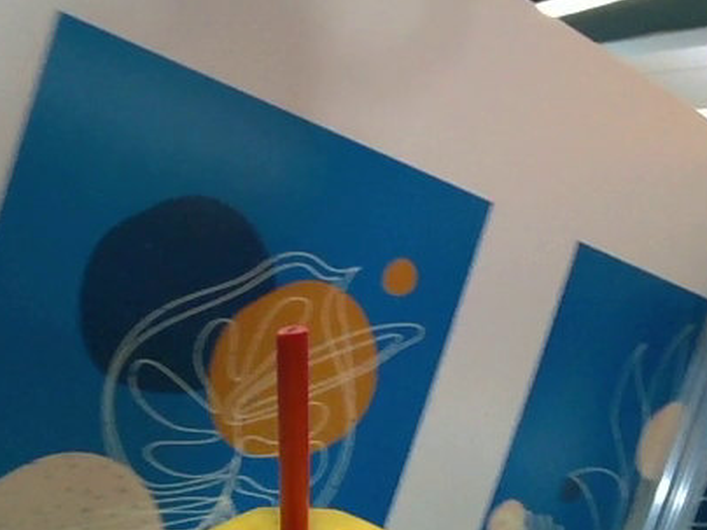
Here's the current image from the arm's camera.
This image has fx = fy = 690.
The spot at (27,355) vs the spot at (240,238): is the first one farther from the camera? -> no
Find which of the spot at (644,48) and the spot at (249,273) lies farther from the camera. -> The farther one is the spot at (644,48).
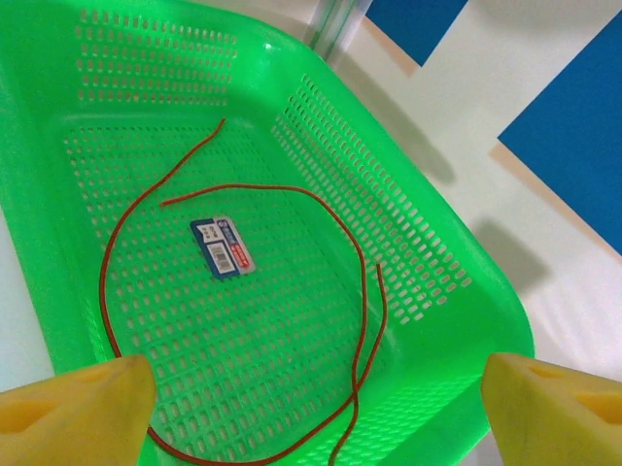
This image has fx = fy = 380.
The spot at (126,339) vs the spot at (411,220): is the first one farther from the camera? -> no
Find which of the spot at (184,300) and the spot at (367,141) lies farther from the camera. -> The farther one is the spot at (367,141).
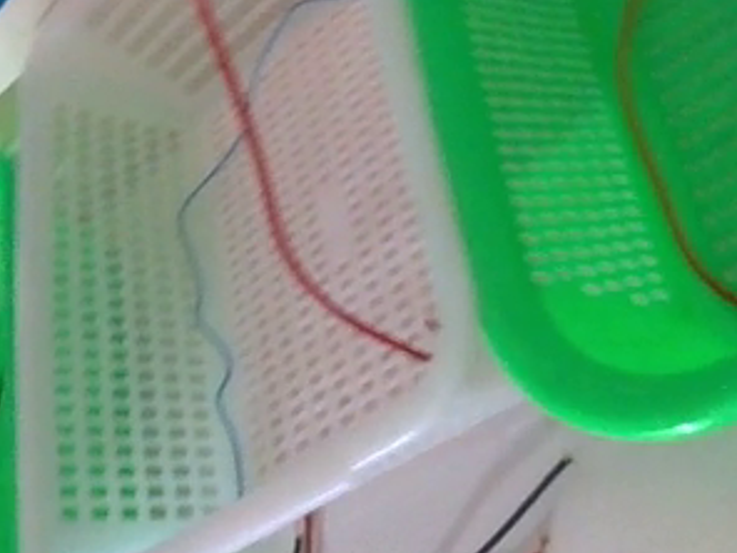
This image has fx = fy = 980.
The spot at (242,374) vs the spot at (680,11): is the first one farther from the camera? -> yes
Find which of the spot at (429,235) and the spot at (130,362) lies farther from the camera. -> The farther one is the spot at (130,362).
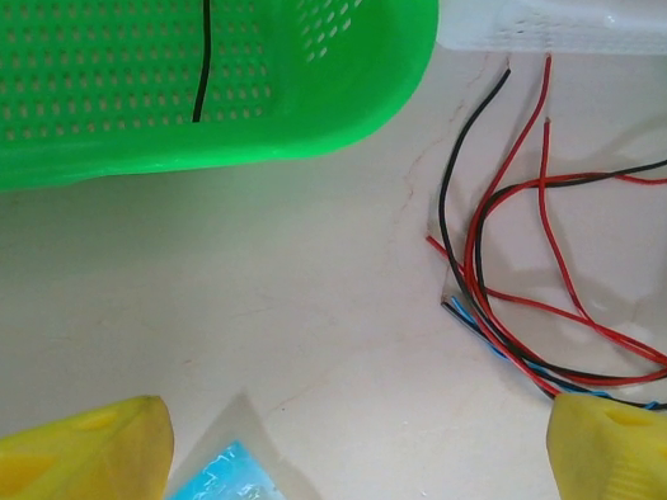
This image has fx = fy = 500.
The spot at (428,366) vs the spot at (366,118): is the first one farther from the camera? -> yes
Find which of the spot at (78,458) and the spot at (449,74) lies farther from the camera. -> The farther one is the spot at (449,74).
